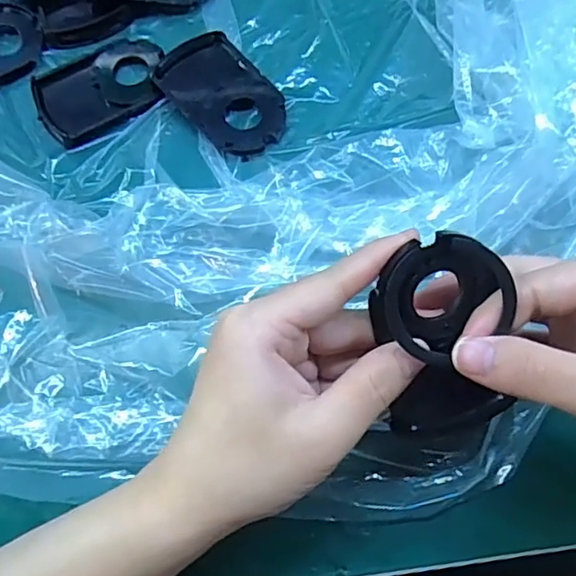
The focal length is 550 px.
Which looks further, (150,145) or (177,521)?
(150,145)

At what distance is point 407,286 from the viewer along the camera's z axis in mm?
220

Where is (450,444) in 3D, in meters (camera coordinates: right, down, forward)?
(0.082, 0.079, 0.280)

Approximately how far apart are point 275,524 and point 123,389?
0.107m

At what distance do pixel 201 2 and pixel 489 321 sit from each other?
310 millimetres

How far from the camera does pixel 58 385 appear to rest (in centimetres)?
30.4

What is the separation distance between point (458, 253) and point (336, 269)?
4.8 cm

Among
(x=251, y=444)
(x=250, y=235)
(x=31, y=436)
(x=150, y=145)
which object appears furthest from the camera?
(x=150, y=145)

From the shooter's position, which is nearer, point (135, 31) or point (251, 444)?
point (251, 444)

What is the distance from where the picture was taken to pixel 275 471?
0.196 metres

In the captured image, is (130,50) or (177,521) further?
(130,50)

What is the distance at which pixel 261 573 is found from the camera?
26.2 centimetres

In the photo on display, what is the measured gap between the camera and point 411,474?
276mm

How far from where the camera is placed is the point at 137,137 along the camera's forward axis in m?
0.352

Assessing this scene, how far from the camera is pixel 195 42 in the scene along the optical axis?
1.196 feet

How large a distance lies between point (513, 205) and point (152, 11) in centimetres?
27.8

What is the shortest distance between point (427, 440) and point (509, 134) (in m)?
0.168

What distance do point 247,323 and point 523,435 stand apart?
0.527 feet

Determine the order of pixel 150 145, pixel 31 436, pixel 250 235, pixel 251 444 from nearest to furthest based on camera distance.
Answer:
1. pixel 251 444
2. pixel 31 436
3. pixel 250 235
4. pixel 150 145

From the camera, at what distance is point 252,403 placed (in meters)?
0.200

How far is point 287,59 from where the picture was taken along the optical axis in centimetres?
36.8

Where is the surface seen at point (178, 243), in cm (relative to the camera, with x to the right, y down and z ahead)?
(-6.1, -2.5, 31.0)

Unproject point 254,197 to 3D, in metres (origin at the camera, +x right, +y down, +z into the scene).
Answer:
(-0.019, -0.052, 0.320)
